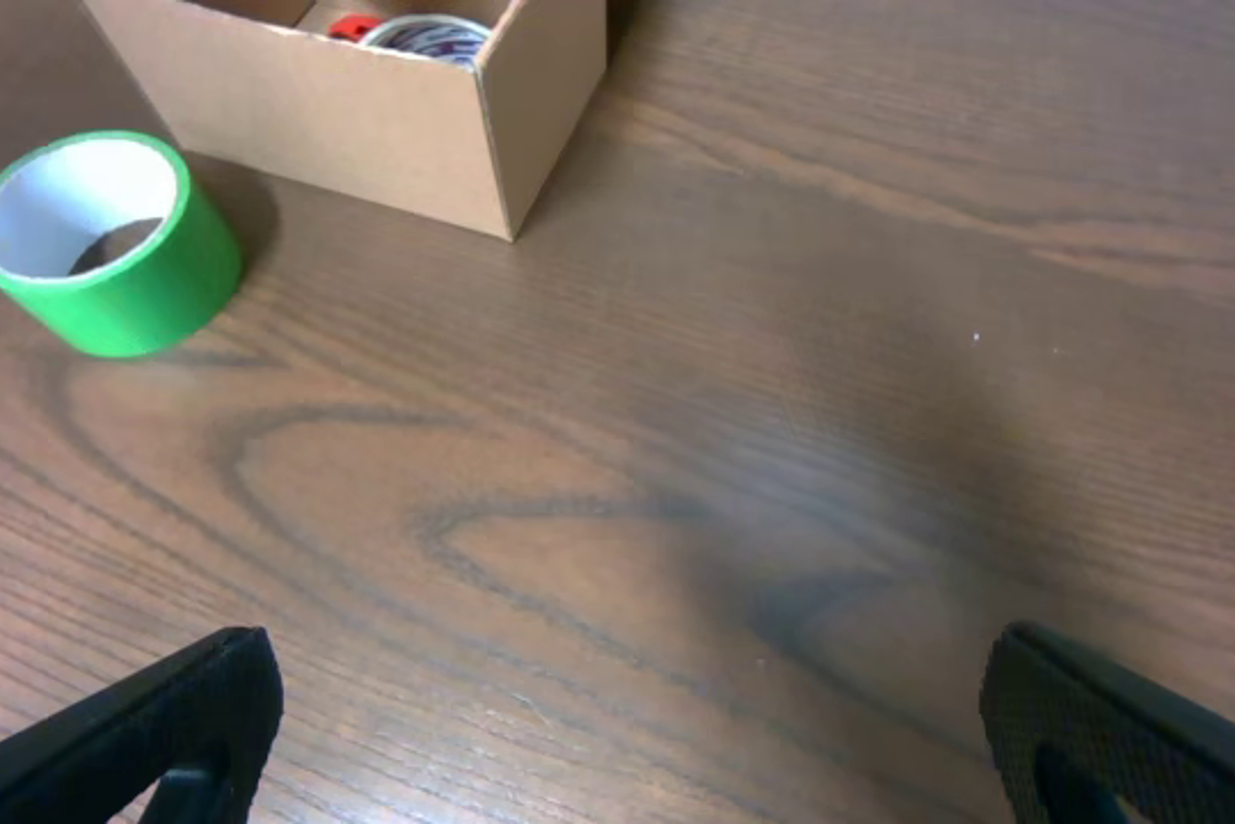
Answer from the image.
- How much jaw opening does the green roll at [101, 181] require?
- Just about 8.2 cm.
